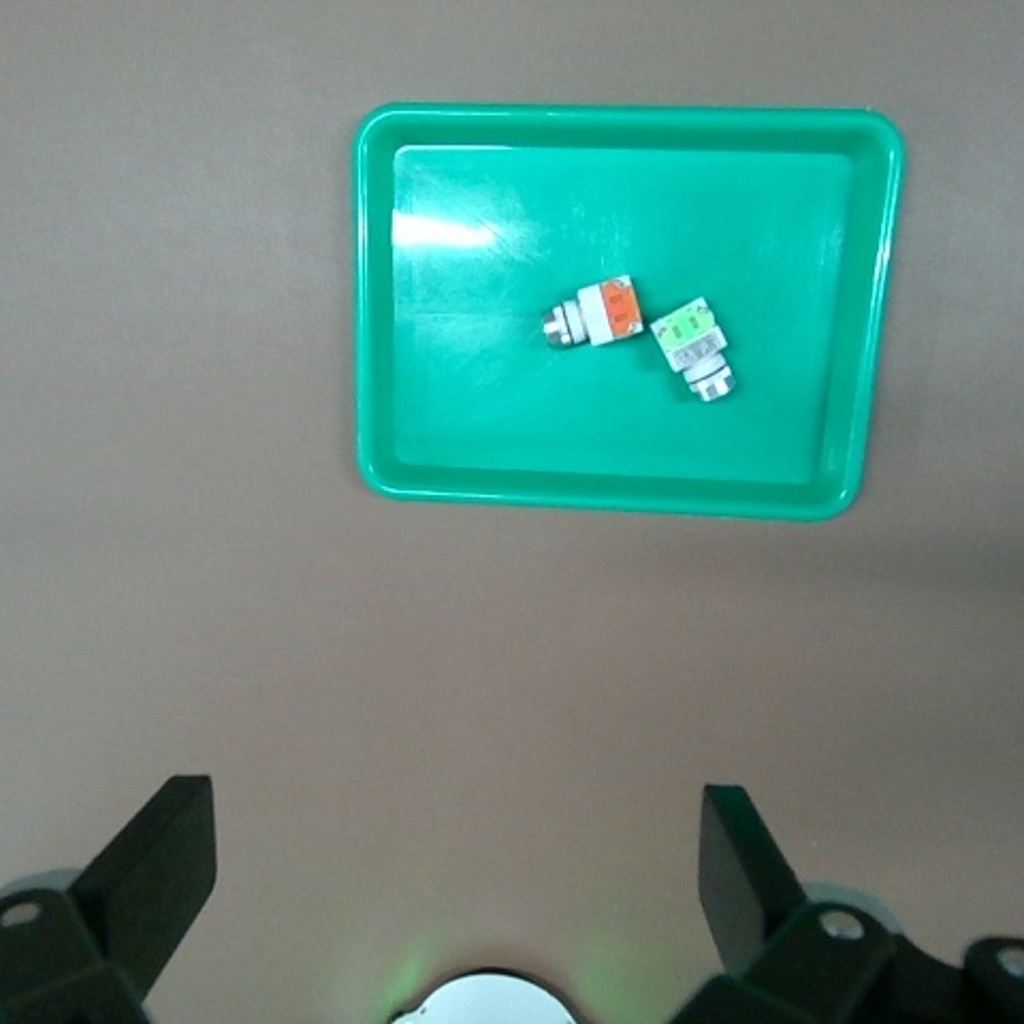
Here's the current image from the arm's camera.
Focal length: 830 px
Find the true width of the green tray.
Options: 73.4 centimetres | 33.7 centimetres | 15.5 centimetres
33.7 centimetres
